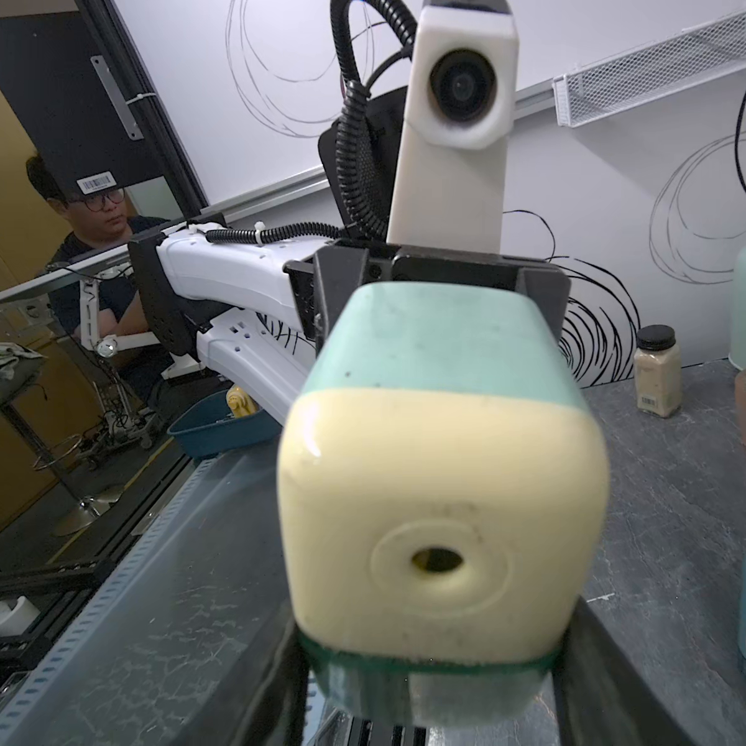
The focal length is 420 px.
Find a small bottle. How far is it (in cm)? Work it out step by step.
Pixel: (655, 359)
Endpoints: (656, 325), (658, 415)
Apparent span = √((658 - 656)² + (415 - 325)²) = 90 px
Actual span ≈ 11.1 cm
Distance = focal length × actual span / apparent span = 420 × 11.1 / 90 = 51.8 cm
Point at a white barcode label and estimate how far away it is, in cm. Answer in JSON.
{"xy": [96, 182], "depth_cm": 69.4}
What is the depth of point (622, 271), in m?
0.643
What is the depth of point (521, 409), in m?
0.063
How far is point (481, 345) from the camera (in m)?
0.075
